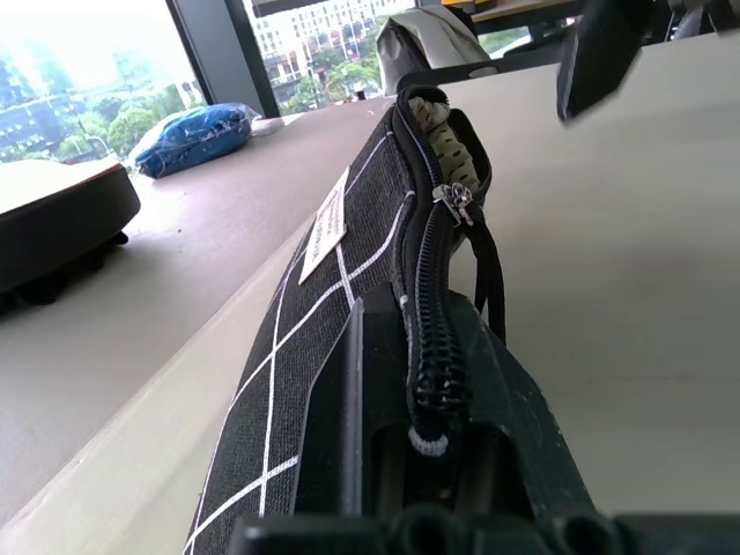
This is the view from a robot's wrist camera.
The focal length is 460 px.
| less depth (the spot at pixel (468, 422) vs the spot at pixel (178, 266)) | the spot at pixel (468, 422) |
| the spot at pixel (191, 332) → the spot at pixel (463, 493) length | 22.4cm |
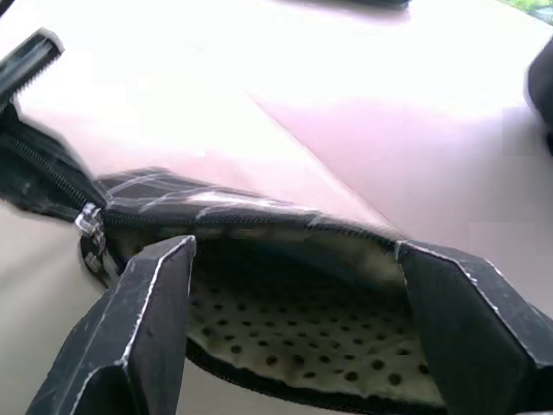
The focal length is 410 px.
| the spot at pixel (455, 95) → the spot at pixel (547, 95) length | 9.4cm |
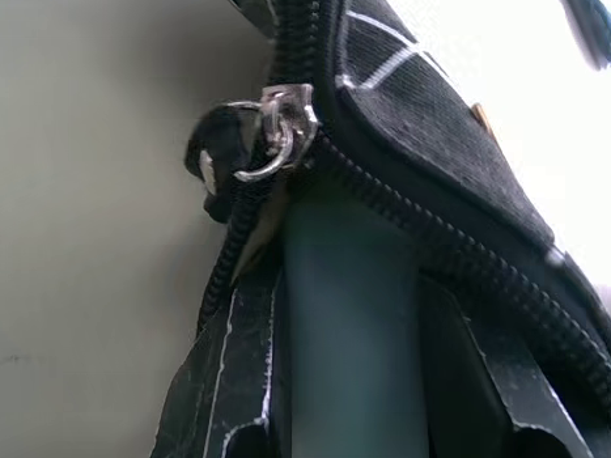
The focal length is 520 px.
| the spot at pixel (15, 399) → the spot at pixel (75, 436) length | 1.3cm |
